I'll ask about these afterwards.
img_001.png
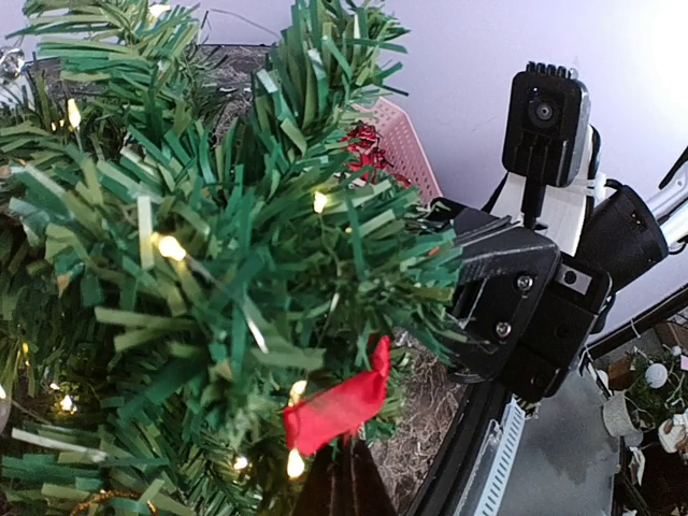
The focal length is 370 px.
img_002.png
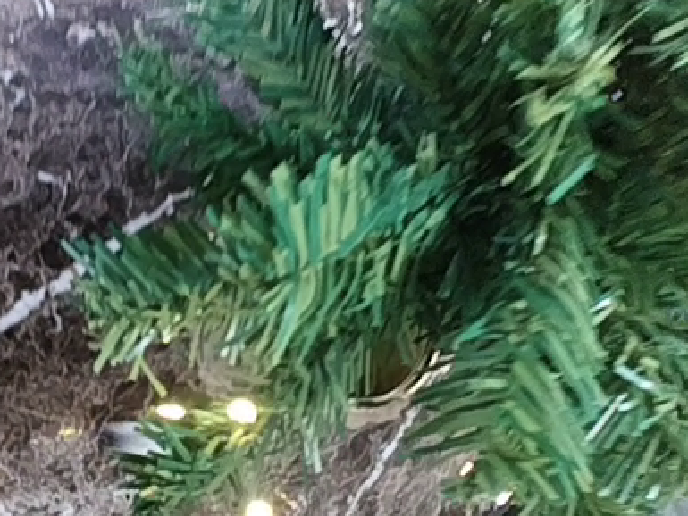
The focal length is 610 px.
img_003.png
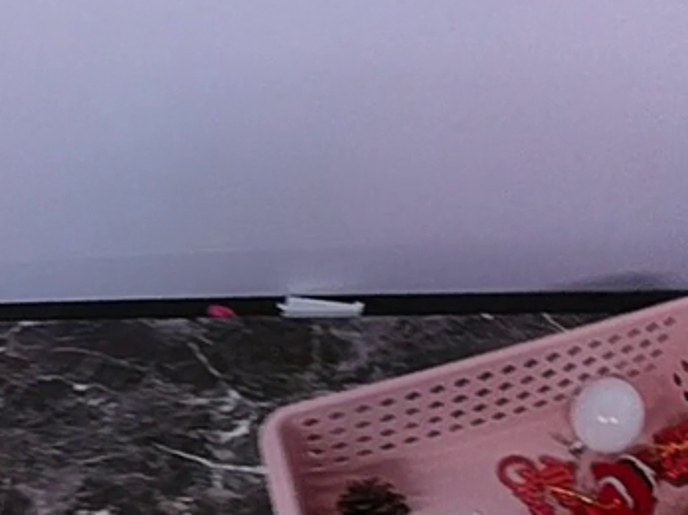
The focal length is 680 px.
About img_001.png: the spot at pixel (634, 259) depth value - 6.7 in
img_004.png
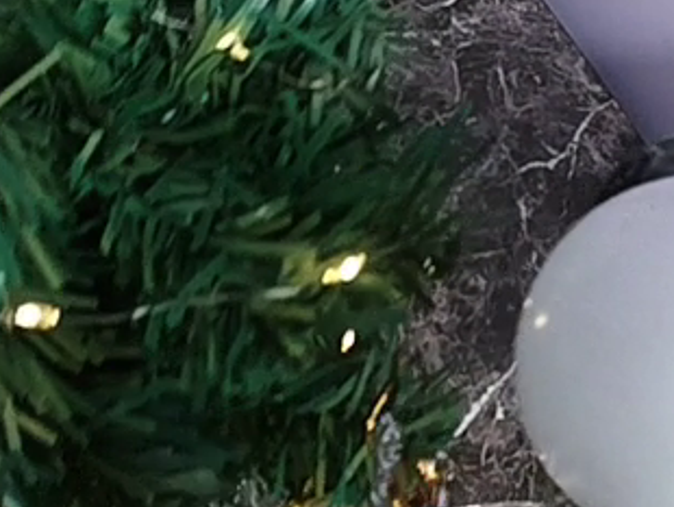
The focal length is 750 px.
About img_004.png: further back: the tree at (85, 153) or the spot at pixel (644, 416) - The tree at (85, 153)
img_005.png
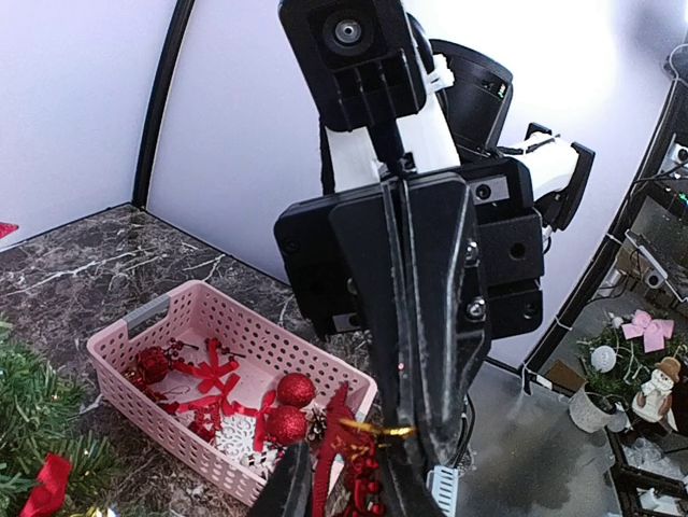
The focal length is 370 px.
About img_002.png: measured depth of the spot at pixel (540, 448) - 4.4 in
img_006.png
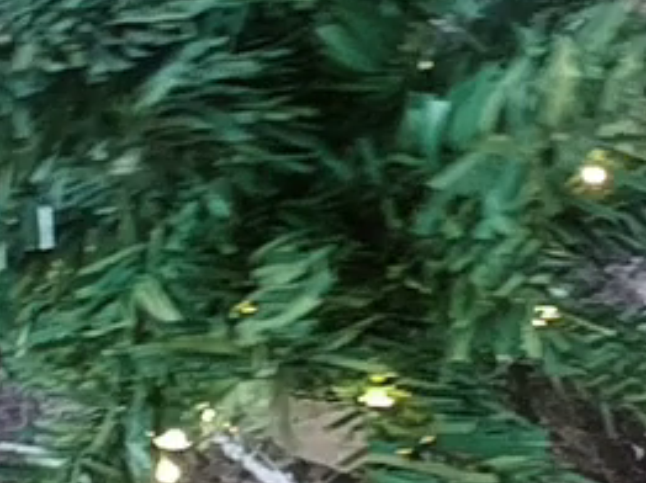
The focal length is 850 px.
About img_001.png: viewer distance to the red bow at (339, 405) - 3.3 in
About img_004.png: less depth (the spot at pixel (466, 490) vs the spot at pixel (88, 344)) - The spot at pixel (88, 344)
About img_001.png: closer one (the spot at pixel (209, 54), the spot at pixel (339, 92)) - The spot at pixel (339, 92)
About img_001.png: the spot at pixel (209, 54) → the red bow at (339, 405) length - 25.9 in
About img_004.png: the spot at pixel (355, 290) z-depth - 4.7 in
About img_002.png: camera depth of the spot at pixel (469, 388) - 4.8 in
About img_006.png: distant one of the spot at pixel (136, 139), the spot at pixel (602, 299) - The spot at pixel (602, 299)
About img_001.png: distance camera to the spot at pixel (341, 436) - 3.4 in
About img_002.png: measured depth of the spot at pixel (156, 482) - 5.2 in
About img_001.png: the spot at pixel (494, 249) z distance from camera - 4.8 in
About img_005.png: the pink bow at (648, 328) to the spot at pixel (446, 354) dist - 27.9 in
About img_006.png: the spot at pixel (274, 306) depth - 6.1 in
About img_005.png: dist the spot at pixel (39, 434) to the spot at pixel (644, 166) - 33.6 in
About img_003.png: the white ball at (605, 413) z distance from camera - 15.4 in
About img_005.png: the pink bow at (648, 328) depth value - 19.7 in
